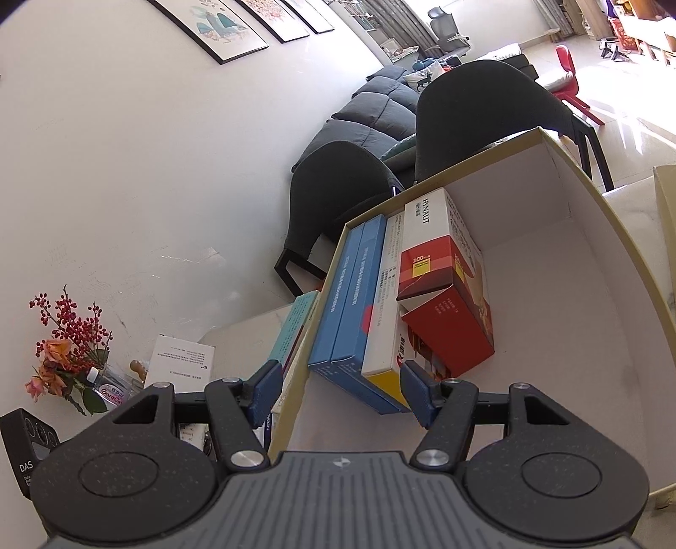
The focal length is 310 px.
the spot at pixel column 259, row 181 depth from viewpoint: 1159 mm.
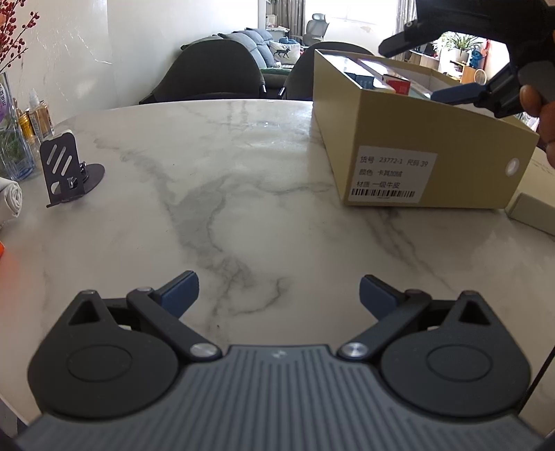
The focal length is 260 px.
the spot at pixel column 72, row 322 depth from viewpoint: 61 mm.
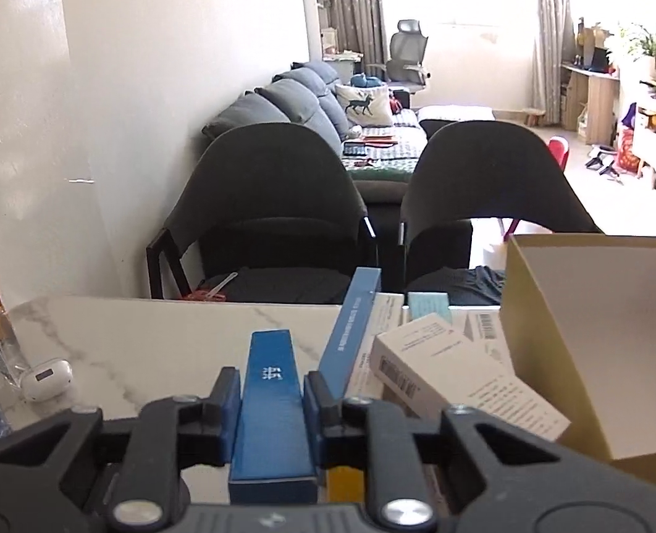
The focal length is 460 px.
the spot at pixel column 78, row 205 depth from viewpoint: 732 mm.
